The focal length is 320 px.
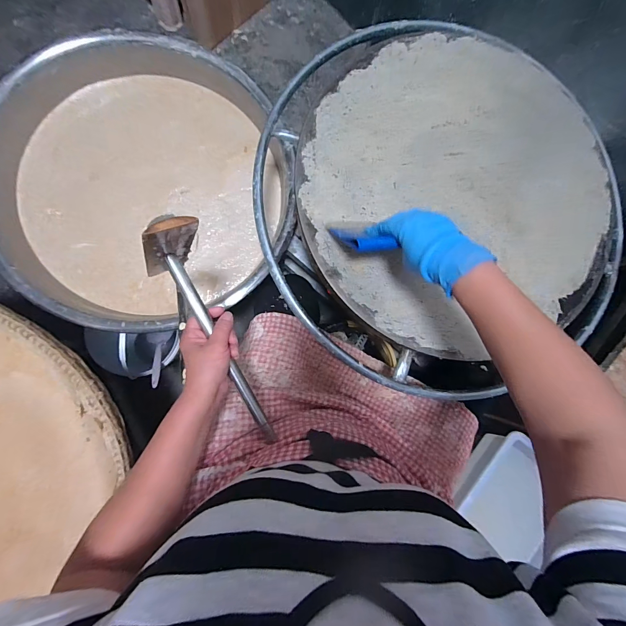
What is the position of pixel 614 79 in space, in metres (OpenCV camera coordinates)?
(0.772, -0.596, 0.775)

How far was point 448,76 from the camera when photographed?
1.822 ft

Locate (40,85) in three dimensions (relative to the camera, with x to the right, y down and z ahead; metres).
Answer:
(-0.525, -0.442, 0.636)

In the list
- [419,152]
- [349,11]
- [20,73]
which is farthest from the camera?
[349,11]

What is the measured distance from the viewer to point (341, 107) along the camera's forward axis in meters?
0.525

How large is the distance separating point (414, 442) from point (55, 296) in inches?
28.53

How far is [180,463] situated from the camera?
14.63 inches

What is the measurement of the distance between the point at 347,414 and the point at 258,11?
1378mm

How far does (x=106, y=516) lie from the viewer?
1.115ft

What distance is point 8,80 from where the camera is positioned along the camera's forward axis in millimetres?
606

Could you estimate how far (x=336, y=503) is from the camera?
266 millimetres

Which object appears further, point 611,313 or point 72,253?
point 611,313

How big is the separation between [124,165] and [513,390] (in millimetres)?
840

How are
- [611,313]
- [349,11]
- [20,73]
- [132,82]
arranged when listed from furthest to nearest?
1. [349,11]
2. [611,313]
3. [132,82]
4. [20,73]

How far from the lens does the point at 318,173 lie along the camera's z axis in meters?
0.512

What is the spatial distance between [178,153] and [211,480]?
0.681 m

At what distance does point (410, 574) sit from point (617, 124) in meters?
1.221

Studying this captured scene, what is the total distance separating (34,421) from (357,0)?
1.509 meters

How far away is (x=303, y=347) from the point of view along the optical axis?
0.591 m

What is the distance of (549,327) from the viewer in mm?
307

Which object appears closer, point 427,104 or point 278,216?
point 427,104

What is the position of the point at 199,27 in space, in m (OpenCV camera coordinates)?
(-0.337, -0.859, 0.966)

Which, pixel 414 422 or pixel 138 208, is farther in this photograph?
pixel 138 208
